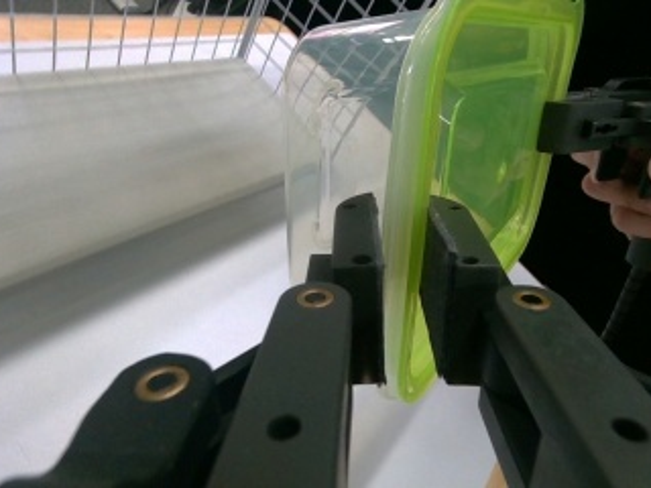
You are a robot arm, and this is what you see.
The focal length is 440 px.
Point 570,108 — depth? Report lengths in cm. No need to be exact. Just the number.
19
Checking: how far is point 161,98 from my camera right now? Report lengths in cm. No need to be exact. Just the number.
39
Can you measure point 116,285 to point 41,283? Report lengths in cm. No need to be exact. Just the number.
4
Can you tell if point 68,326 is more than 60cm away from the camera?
nope
